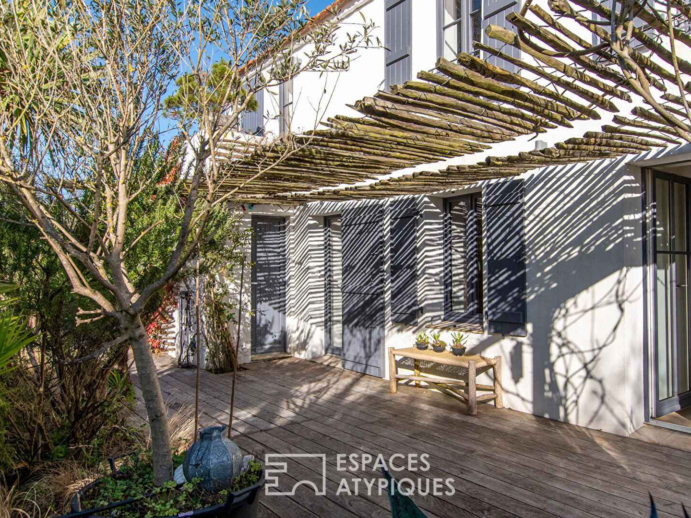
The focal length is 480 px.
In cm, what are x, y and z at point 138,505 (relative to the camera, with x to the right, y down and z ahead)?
(-99, 118, 235)

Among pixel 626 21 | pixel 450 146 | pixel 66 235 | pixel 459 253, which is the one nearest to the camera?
pixel 626 21

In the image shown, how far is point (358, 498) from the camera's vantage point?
10.5 feet

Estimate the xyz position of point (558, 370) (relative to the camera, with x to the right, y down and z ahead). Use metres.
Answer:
(2.06, 1.08, 4.61)

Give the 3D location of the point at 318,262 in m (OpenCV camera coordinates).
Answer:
(-0.43, 0.06, 7.89)

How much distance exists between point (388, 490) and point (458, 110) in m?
2.23

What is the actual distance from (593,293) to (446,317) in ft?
6.58

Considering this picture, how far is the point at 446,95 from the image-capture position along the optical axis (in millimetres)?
2696

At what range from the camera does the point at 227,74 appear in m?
2.29

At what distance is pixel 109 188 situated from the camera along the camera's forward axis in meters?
2.43

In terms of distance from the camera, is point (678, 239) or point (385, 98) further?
point (678, 239)

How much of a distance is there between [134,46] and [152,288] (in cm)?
113

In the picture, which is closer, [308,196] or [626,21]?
[626,21]

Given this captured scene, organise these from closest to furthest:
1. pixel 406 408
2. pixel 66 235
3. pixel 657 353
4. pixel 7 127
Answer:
pixel 66 235, pixel 7 127, pixel 657 353, pixel 406 408

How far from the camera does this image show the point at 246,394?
586 centimetres

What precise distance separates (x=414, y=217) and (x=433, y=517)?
3.75 meters

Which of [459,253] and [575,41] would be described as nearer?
[575,41]

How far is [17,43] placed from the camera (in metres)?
2.12

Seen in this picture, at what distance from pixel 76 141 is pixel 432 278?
4.53 meters

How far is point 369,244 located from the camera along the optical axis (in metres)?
6.75

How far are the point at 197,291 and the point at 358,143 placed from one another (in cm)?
154

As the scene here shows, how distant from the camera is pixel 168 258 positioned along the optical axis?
3.99 m

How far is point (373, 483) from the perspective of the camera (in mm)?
3419
